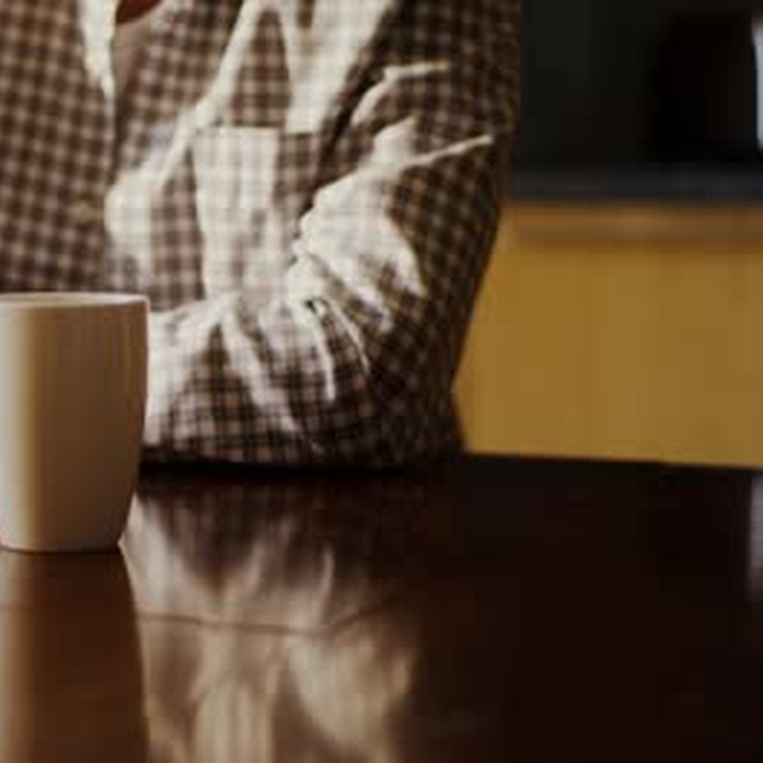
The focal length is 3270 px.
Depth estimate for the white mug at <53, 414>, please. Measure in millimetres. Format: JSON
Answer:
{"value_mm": 1455}
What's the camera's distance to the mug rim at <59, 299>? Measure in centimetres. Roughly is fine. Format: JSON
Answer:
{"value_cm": 149}
